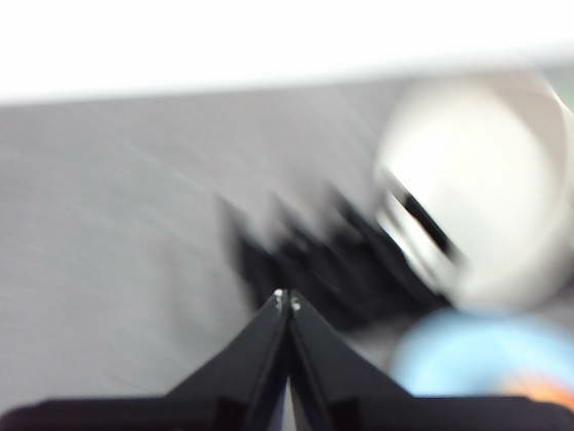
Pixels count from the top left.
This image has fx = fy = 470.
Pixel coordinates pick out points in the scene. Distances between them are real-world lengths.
[request] How far would I have to move to get from the point at (545,156) to the point at (336,277) in a straight line?
[reply] 8.2 inches
[request] What depth does the camera see the point at (336,277) at?
[reply] 17.6 inches
[request] how far away is the point at (212,326) from the point at (378,19)
[reply] 24.2 inches
[request] How far apart, point to point, are the point at (175,270) and the point at (260,397)?
[reply] 15.5 inches
